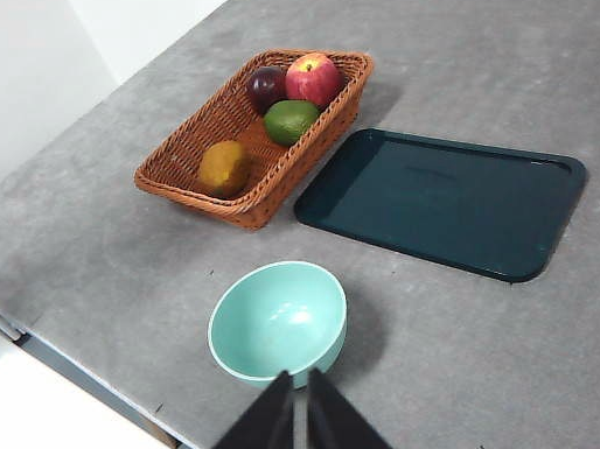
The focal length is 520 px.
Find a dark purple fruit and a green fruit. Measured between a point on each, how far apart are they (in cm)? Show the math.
Dark purple fruit: pixel (266, 86), depth ≈ 67.6 cm
Green fruit: pixel (290, 119), depth ≈ 62.2 cm
Gap in the image plane ≈ 6.4 cm
Depth gap = 67.6 - 62.2 = 5.4 cm
Distance = √(gap in the image plane² + depth gap²) = √(6.4² + 5.4²) = 8.4 cm
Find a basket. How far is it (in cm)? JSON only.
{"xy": [176, 160], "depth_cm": 66.2}
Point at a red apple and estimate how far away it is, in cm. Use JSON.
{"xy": [313, 79], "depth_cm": 63.3}
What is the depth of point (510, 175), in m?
0.536
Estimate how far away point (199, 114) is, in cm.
67.8
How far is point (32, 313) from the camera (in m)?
0.606
